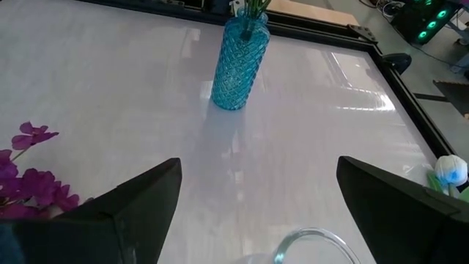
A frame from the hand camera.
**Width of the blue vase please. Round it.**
roughly 5 centimetres

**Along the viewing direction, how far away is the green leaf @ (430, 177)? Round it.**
roughly 35 centimetres

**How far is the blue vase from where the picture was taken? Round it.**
roughly 27 centimetres

